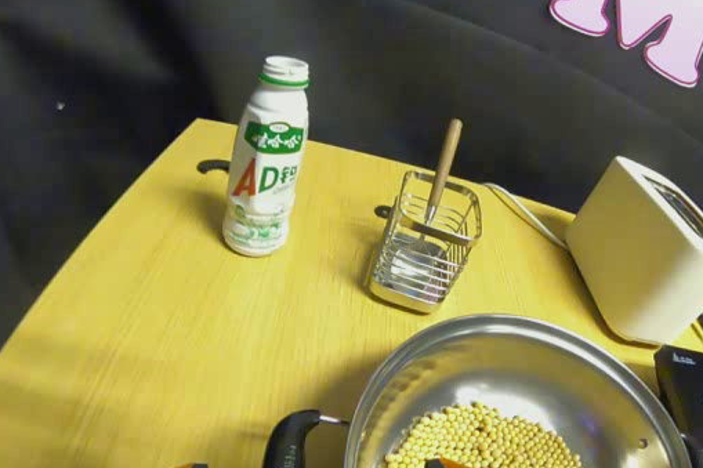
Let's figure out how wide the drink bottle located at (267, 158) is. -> 5.8 centimetres
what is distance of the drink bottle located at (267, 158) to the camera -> 34.8 centimetres
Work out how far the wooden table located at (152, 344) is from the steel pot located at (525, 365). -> 28.4 centimetres
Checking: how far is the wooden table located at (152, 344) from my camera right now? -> 30.5 centimetres
